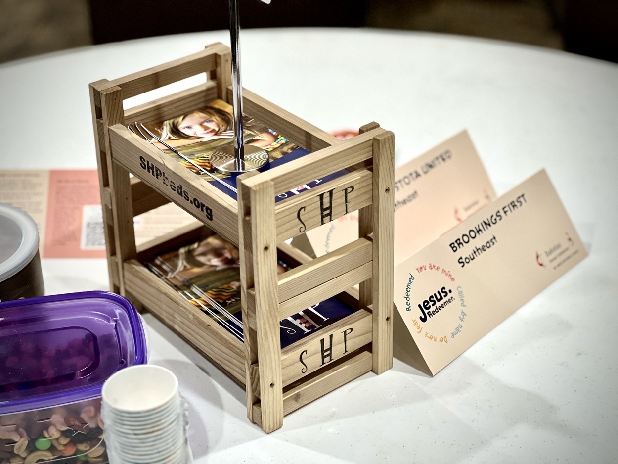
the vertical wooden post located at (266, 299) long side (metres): 0.24
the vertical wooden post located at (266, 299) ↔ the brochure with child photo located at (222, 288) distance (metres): 0.21
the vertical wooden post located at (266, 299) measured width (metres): 0.02
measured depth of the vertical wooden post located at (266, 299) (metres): 1.25
